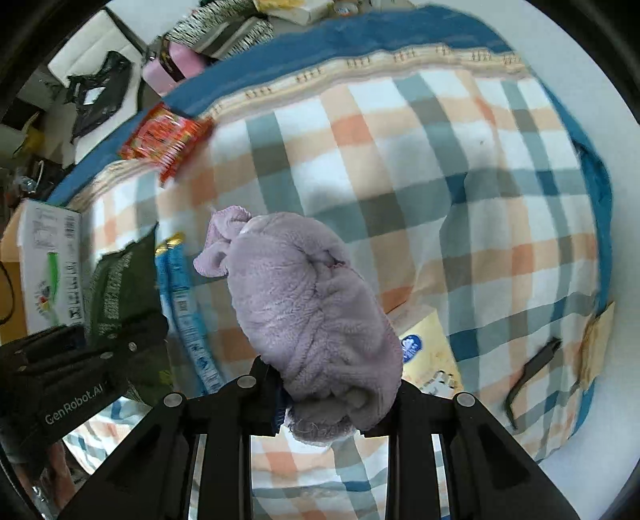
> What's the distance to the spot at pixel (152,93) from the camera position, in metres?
0.61 metres
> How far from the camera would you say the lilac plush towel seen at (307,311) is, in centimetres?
8 centimetres
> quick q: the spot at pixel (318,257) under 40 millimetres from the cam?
no
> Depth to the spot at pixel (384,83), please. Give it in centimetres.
17 centimetres
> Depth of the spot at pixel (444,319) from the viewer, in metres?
0.18 metres
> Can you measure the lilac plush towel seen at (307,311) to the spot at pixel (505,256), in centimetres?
19 centimetres
